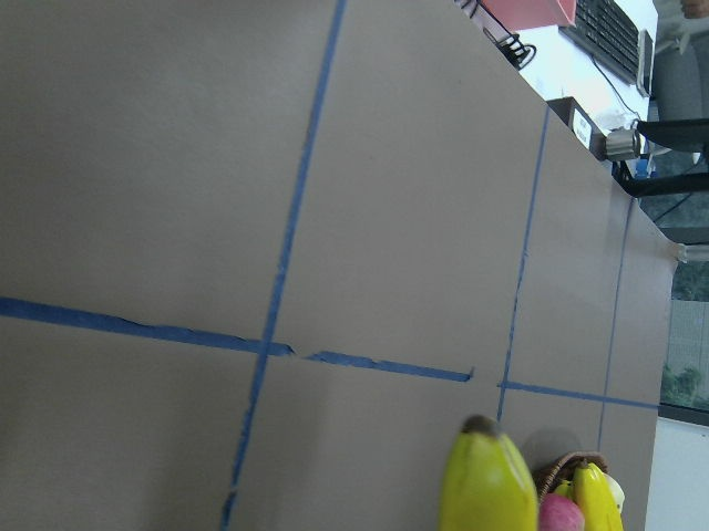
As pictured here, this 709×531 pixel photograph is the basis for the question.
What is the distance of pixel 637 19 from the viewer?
4.339 feet

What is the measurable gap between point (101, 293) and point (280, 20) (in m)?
0.243

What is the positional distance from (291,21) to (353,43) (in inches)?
2.74

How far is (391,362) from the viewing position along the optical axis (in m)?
0.507

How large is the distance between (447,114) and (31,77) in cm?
39.8

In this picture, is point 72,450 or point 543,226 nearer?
point 72,450

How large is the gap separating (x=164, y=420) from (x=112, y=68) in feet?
0.736

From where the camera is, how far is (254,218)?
0.385m

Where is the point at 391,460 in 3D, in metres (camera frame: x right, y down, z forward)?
(0.036, 0.192, 0.513)

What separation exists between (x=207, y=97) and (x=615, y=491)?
80.3 centimetres

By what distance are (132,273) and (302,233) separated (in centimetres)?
14.1

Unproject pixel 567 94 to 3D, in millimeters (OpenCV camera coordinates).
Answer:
(416, -341, 1008)

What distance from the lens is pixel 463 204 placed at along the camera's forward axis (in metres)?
0.589

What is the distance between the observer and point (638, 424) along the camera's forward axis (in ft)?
3.686

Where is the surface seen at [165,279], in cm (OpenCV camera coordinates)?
(-12.4, 0.7, 33.7)

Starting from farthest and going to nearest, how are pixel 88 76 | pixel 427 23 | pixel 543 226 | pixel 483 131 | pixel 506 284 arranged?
pixel 543 226 → pixel 506 284 → pixel 483 131 → pixel 427 23 → pixel 88 76

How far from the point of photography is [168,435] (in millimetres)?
342

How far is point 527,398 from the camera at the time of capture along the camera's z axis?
72.4 centimetres

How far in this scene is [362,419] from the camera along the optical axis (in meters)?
0.480

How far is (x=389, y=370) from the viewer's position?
19.92 inches

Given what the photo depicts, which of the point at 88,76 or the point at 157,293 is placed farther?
the point at 157,293

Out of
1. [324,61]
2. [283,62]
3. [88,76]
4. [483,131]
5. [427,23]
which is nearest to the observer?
[88,76]

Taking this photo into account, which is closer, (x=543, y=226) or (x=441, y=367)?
(x=441, y=367)
